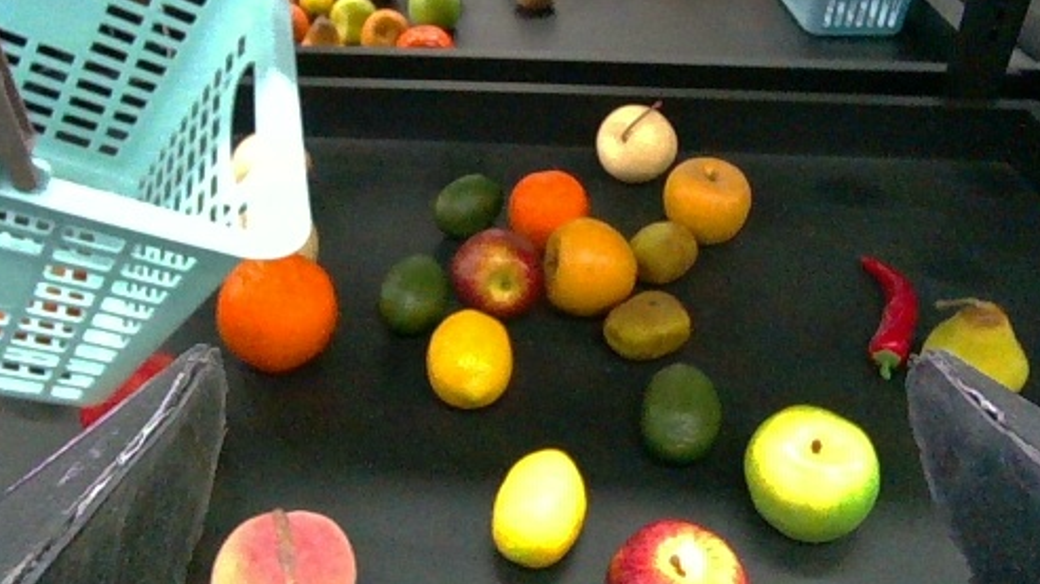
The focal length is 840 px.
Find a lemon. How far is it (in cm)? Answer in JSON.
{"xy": [541, 507], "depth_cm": 53.5}
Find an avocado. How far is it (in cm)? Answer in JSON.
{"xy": [678, 412], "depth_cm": 60.5}
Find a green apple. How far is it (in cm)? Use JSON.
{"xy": [813, 471], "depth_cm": 54.0}
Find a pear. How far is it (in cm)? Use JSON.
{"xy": [977, 342], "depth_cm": 63.3}
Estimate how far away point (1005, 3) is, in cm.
95.4
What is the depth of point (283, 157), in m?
0.45
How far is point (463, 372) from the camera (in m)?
0.64
